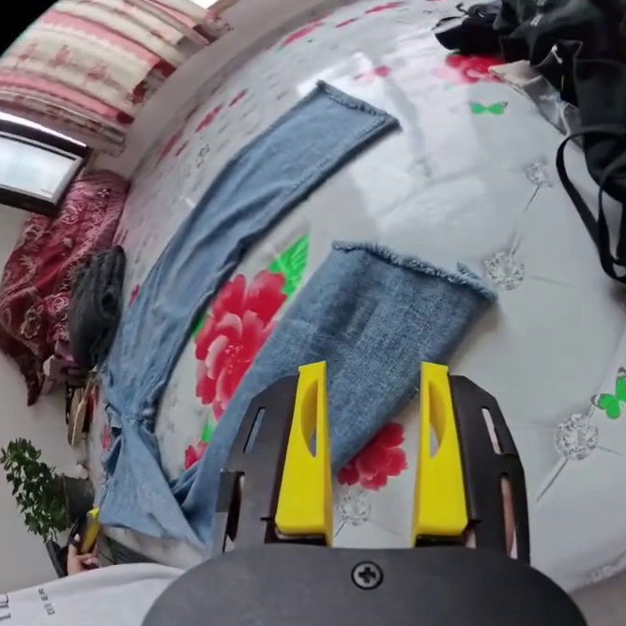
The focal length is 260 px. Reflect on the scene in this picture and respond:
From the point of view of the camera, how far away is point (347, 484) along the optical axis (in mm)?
195

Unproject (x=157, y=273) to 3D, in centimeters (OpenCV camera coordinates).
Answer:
(-39.4, -11.4, 62.4)

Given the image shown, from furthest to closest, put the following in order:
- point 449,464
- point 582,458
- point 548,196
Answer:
1. point 548,196
2. point 582,458
3. point 449,464

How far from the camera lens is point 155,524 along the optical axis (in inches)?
13.77

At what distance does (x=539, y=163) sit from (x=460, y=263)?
148mm

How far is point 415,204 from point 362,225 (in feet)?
0.194

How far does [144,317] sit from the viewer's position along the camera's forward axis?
2.003 feet

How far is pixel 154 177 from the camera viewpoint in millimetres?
1102

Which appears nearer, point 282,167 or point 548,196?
point 548,196

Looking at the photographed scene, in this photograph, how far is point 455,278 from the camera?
18.3 cm

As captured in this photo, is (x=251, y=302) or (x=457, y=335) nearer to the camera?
(x=457, y=335)

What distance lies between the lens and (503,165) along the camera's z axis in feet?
0.670

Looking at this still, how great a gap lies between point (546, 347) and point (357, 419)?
0.160m

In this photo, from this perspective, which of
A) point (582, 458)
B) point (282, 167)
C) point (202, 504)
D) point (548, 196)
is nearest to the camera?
point (582, 458)

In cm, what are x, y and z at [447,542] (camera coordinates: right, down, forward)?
(3.2, 5.5, 4.2)

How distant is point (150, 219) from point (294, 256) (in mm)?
827

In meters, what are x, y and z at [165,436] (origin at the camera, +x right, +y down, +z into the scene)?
(-0.279, 0.207, 0.413)

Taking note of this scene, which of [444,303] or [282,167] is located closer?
[444,303]

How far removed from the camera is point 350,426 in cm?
19.7

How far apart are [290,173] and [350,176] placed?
11.9 cm

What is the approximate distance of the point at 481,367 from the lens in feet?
0.550

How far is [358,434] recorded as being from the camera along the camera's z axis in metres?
0.192

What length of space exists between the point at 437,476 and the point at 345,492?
0.175 meters
